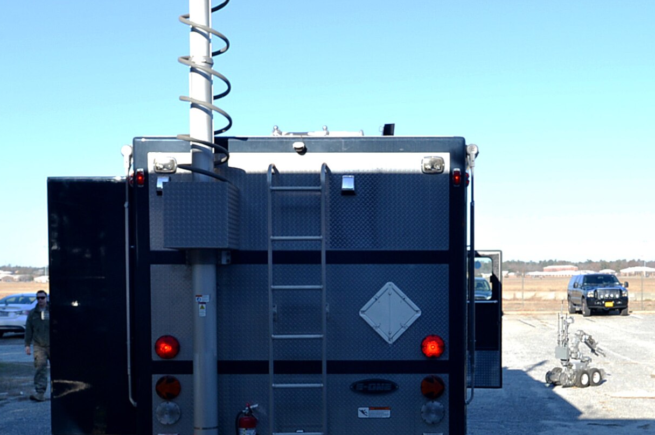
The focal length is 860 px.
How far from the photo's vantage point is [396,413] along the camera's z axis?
632 centimetres

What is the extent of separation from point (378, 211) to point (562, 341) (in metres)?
11.2

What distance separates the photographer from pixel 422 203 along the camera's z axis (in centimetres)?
637

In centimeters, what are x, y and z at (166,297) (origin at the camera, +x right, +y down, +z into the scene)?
(-118, 59, 640)

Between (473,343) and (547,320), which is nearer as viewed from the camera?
(473,343)

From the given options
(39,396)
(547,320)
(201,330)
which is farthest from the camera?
(547,320)

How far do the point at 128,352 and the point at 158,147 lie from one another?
5.05 feet

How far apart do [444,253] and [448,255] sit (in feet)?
0.12

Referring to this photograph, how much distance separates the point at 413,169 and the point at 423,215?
0.35m

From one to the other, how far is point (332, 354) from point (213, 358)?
864 millimetres

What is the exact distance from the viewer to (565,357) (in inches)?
629

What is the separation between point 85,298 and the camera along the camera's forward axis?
678cm

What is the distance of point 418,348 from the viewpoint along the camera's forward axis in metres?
6.33

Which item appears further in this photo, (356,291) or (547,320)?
(547,320)

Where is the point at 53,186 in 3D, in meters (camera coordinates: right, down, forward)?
(-2.12, -0.24, 6.79)

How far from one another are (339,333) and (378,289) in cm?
43

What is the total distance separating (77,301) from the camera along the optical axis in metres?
6.78

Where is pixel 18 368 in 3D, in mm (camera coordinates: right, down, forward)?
(-6785, 3333, 19288)

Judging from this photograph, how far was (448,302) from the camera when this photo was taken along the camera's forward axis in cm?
633

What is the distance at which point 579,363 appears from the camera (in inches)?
625

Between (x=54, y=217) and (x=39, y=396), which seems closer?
(x=54, y=217)

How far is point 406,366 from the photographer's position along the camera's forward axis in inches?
249

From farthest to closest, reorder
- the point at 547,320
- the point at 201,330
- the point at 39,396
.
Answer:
the point at 547,320 > the point at 39,396 > the point at 201,330
